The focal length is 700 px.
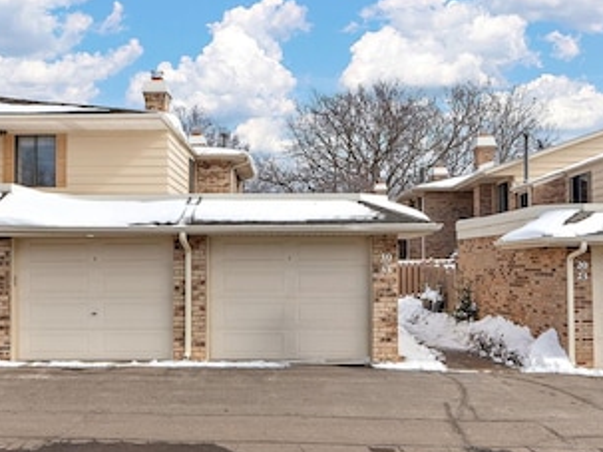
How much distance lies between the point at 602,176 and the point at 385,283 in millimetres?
8871

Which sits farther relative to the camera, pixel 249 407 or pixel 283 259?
pixel 283 259

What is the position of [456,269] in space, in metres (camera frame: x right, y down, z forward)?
(4.35, 1.24, 19.84)

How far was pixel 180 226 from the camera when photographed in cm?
1185

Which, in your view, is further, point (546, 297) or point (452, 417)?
point (546, 297)

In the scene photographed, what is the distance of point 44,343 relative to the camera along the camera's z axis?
1232 cm

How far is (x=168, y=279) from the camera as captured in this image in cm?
1239

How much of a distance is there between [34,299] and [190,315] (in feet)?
9.42

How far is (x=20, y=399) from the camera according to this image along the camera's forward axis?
915 centimetres

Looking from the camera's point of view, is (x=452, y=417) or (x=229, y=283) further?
(x=229, y=283)

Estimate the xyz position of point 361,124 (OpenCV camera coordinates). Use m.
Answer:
(3.53, -6.07, 41.90)

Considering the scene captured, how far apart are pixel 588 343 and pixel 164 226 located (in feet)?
25.4

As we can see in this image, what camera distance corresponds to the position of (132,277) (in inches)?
488

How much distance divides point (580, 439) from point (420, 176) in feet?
118

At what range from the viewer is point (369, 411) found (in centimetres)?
885

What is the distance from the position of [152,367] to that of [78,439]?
4.49m

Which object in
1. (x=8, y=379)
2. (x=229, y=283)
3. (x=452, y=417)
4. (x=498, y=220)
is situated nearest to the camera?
(x=452, y=417)

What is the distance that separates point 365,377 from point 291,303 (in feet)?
6.58

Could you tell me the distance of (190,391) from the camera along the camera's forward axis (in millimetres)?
9854

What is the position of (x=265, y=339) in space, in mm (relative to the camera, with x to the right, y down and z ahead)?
(-651, 2028, 12404)

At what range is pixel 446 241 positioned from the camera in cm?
3245

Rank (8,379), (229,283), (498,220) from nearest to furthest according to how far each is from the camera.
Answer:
(8,379)
(229,283)
(498,220)

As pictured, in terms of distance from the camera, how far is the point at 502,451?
7119 mm
